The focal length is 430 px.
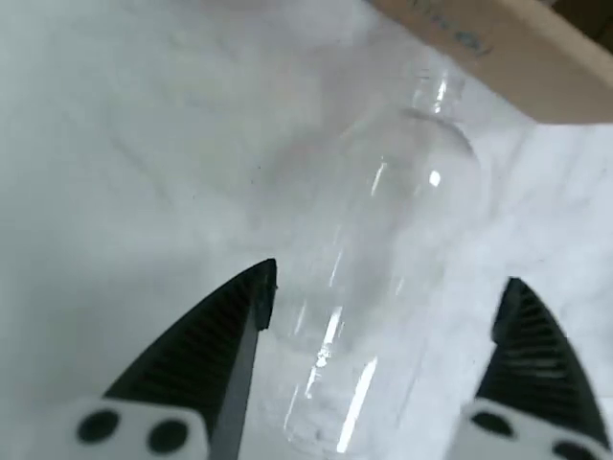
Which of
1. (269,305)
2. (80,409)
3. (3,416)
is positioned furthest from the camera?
(3,416)

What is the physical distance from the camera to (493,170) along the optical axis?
151 millimetres

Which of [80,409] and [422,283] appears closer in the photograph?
[80,409]

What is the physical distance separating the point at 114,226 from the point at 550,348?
0.144 m

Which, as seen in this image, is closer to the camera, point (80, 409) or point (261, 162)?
point (80, 409)

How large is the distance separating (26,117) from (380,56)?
12.7 centimetres

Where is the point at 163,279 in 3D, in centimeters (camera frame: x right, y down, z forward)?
(-5.7, 1.8, 16.2)

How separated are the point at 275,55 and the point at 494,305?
119 millimetres

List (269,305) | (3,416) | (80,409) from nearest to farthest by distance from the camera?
(80,409)
(269,305)
(3,416)

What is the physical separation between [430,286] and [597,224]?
2.41 inches

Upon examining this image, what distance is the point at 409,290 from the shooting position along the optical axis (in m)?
0.160

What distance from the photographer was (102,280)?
0.535 feet

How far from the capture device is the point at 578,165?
0.491 ft

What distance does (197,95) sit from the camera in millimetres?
151

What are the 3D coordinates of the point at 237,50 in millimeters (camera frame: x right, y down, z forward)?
(-27, -61, 148)

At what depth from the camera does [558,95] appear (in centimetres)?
11.7

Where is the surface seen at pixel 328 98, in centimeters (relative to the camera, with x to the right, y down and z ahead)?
(0.5, -4.6, 14.9)

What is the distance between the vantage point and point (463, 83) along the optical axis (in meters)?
0.147

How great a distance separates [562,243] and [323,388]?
0.103 metres

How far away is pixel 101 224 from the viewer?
160 mm

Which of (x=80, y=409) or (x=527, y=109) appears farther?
(x=527, y=109)

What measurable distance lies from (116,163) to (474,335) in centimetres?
14.6

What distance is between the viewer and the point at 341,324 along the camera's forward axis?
0.163m
